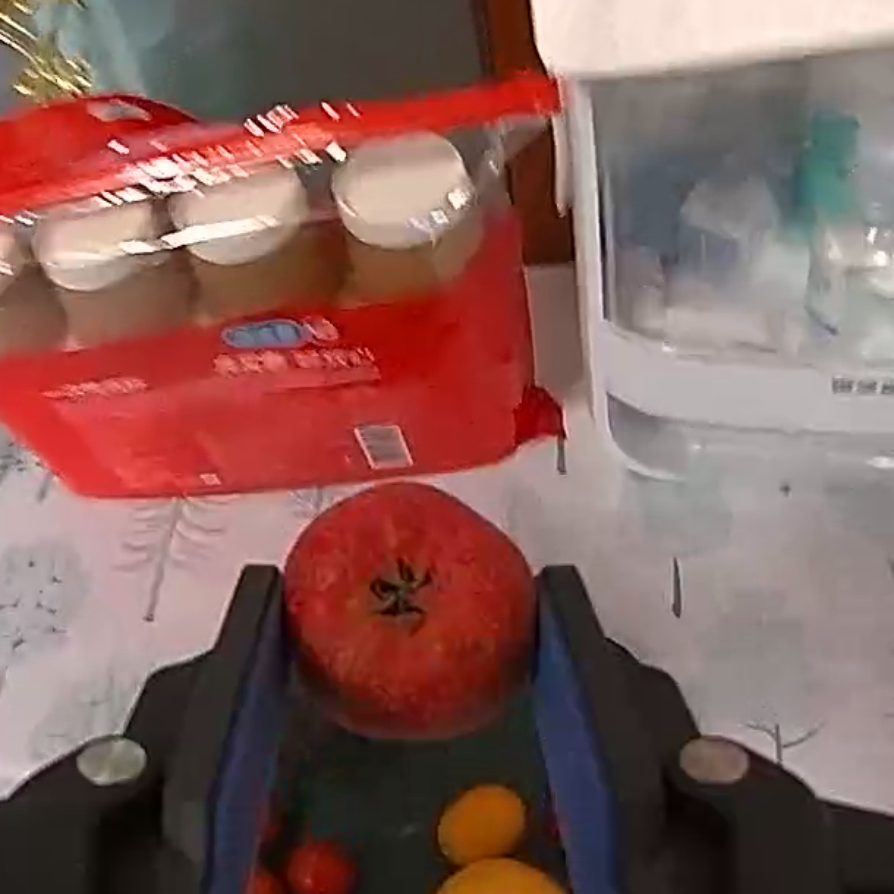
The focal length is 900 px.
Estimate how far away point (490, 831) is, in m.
0.311
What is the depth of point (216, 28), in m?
0.531
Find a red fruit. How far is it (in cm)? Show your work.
Pixel: (408, 601)
Endpoints: (408, 482), (408, 734)
Apparent span = 734 - 482 = 252 px
Physical span ≈ 3.3 cm
Depth = focal length · physical span / apparent span = 900 · 3.3 / 252 = 11.8 cm
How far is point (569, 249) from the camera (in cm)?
57.4
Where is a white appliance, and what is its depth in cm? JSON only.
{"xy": [881, 78], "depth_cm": 28.4}
